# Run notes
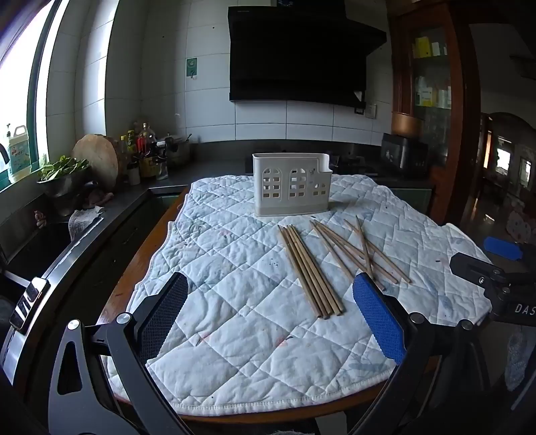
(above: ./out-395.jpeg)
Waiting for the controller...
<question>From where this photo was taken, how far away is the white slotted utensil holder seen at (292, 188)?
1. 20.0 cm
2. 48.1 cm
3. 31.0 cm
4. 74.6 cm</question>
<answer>2. 48.1 cm</answer>
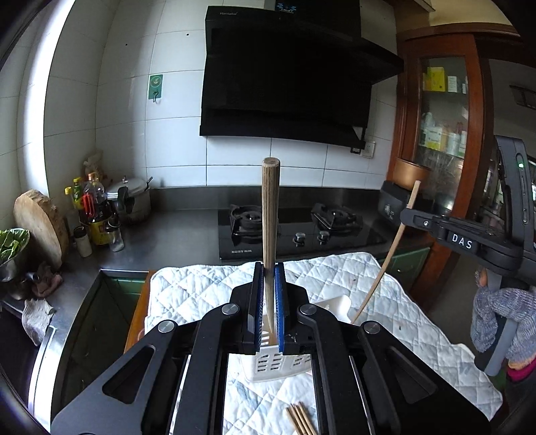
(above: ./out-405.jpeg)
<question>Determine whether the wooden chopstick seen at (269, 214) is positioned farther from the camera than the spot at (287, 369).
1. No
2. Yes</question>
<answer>1. No</answer>
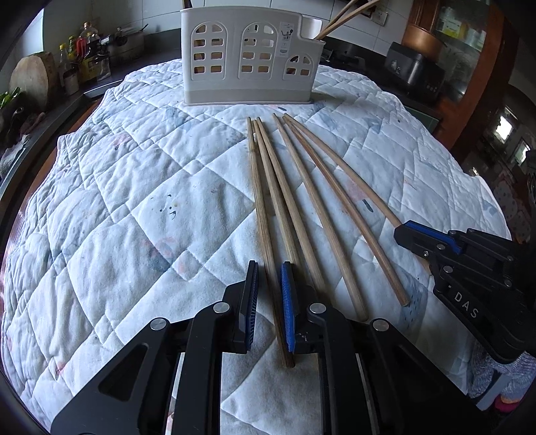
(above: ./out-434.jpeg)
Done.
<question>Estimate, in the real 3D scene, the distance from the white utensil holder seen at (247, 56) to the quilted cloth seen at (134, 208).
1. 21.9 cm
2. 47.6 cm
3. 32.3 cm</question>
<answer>1. 21.9 cm</answer>
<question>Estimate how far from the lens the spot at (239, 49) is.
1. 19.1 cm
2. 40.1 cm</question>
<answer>1. 19.1 cm</answer>
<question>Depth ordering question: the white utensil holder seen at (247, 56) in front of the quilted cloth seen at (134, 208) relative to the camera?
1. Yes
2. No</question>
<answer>2. No</answer>
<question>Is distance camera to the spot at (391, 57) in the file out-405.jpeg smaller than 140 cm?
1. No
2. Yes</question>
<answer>2. Yes</answer>
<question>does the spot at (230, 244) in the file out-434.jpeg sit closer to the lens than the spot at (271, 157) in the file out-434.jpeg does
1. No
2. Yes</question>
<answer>2. Yes</answer>
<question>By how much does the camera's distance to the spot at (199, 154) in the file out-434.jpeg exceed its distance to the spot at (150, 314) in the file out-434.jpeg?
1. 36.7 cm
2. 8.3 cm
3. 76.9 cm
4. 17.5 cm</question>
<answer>2. 8.3 cm</answer>
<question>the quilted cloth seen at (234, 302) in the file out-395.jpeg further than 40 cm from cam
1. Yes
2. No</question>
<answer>2. No</answer>
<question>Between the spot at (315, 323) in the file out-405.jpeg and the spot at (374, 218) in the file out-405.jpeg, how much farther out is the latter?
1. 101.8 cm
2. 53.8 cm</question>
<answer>1. 101.8 cm</answer>
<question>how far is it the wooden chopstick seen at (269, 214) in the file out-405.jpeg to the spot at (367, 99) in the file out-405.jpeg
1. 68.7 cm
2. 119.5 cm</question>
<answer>2. 119.5 cm</answer>
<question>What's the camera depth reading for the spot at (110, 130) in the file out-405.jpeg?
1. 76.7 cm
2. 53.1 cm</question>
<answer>1. 76.7 cm</answer>
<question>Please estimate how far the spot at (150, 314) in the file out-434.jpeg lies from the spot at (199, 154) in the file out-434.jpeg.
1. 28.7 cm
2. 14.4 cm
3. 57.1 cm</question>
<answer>2. 14.4 cm</answer>
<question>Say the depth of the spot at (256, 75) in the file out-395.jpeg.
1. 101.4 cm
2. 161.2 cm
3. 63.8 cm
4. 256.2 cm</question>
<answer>1. 101.4 cm</answer>
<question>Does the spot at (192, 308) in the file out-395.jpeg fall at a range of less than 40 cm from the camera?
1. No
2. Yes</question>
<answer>2. Yes</answer>
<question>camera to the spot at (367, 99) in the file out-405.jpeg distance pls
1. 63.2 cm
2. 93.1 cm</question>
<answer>2. 93.1 cm</answer>
